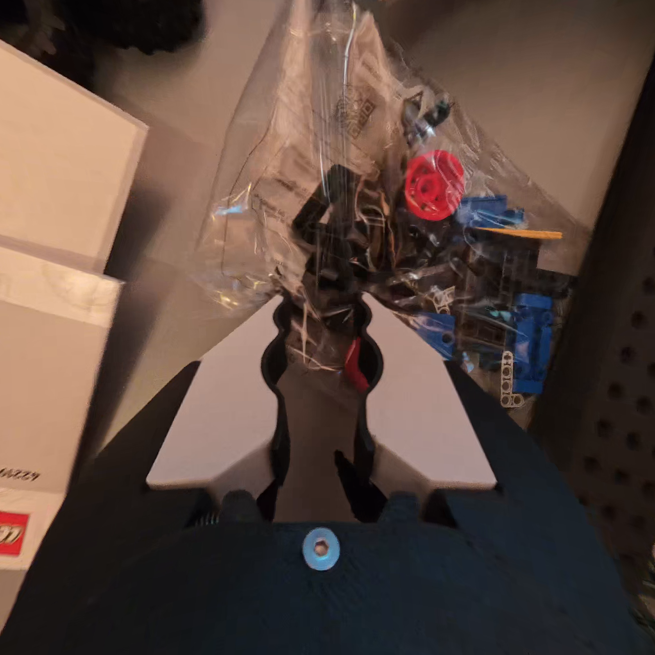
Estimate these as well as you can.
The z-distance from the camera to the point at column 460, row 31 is 0.177 m.
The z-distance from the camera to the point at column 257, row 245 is 0.139 m.
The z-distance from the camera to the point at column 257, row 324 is 0.109 m.
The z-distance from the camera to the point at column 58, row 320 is 0.108 m.
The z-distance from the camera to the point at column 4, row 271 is 0.101 m.
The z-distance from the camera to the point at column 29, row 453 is 0.116 m.
